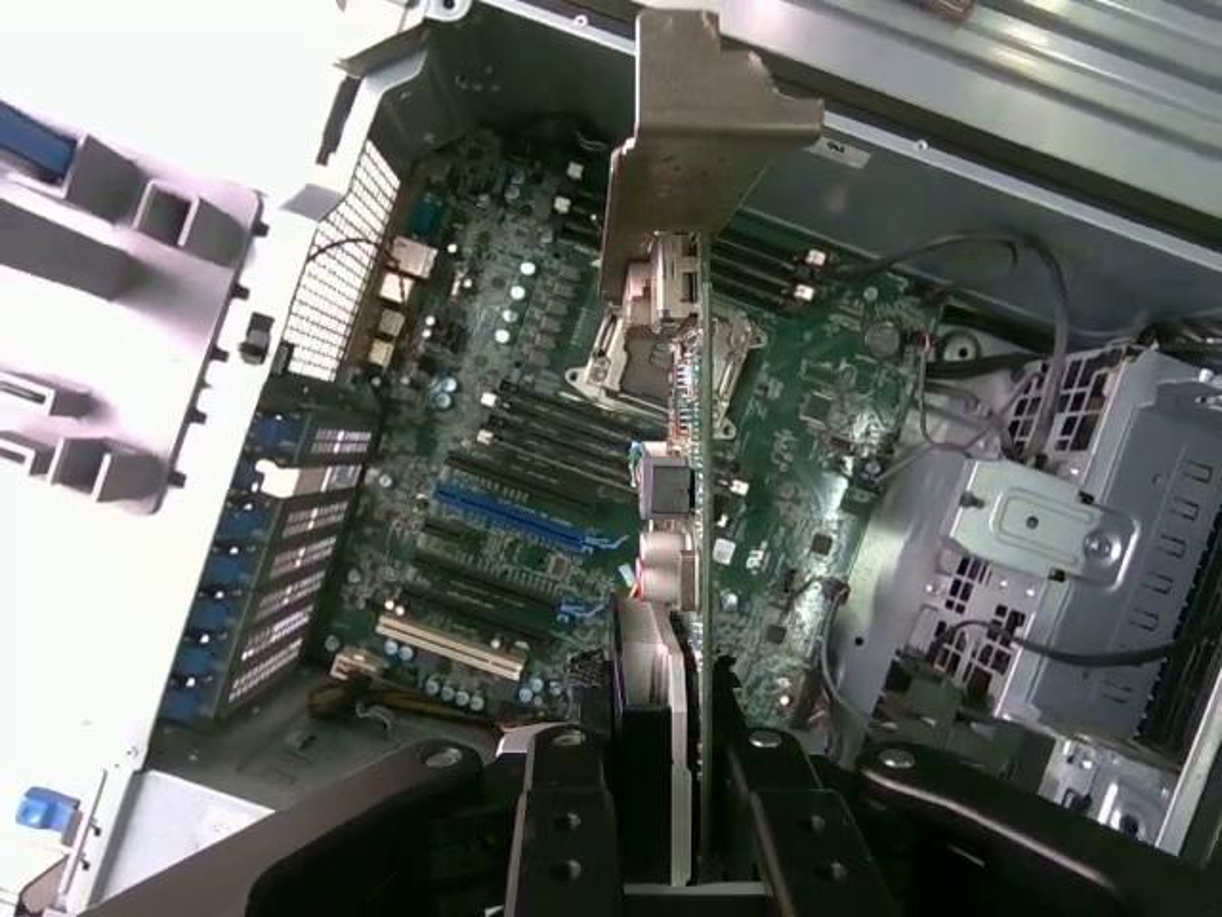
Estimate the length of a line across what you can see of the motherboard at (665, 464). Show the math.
True size ~ 30.2 cm
Edge pixels: (355, 376), (864, 521)
Size in pixels = sqrt((864 - 355)**2 + (521 - 376)**2) = 529 px
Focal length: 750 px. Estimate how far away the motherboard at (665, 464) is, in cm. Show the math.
Distance = focal length * true size / size in pixels = 750 * 30.2 / 529 = 42.8 cm
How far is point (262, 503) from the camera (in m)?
0.325
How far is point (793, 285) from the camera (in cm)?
42.5
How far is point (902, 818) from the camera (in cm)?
9.6
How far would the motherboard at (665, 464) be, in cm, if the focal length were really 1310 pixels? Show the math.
Distance = focal length * true size / size in pixels = 1310 * 30.2 / 529 = 74.8 cm
